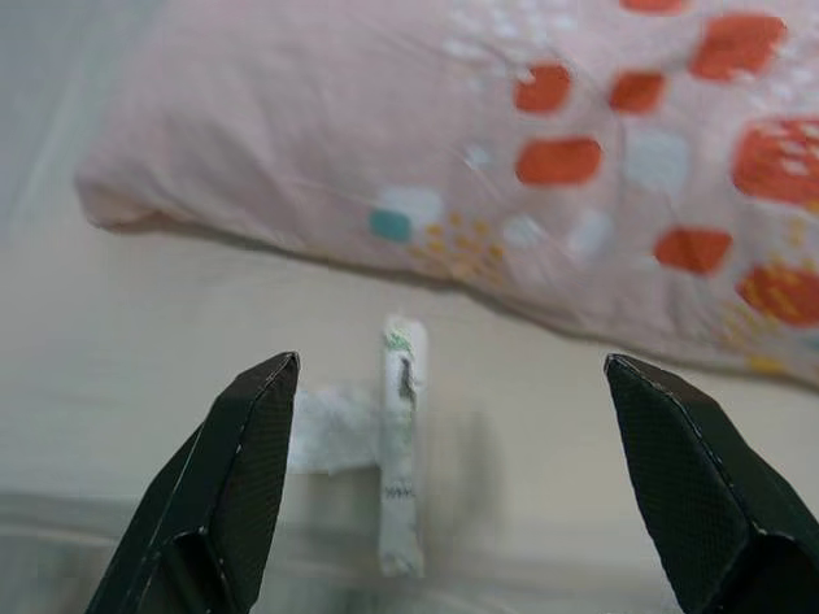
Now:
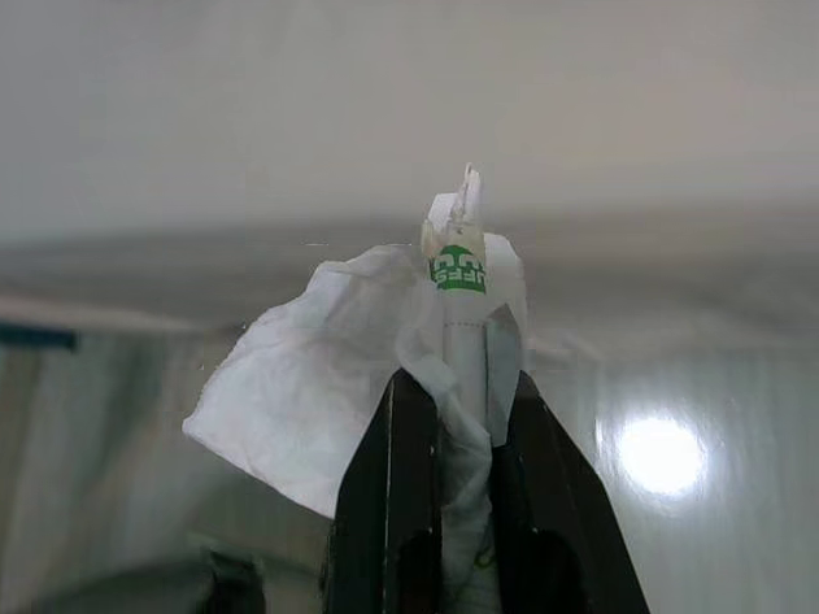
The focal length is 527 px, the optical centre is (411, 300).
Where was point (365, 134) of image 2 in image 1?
[300, 452]
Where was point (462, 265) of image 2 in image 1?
moved
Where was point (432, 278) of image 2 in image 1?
moved
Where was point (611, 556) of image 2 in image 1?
on the gripper
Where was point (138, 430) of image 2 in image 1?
out of view
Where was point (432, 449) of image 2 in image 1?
on the gripper
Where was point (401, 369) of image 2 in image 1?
on the gripper
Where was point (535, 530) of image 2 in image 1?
on the gripper
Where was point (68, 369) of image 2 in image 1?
out of view
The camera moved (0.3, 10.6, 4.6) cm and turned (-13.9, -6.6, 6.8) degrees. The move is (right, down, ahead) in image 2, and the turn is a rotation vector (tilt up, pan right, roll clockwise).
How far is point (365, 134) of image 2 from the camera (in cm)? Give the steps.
In image 1: (300, 452)
Lens distortion: small
Without the rotation = (300, 452) rotated by (13.9, 6.6, -6.8) degrees = (376, 327)
Disparity in y = 327 - 134 = 193 px
Pixels from centre = 327 - 300 = 27 px
Depth = (focal length * move down - pixels from centre * move ahead) / disparity = (527 * 10.6 - 27 * 4.6) / 193 = (5586.2 - 124.2) / 193 = 5462 / 193 = 28.3 cm
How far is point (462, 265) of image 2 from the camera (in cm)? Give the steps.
In image 1: it moved, so can't triangulate
Depth by eye ~ 10.7 cm
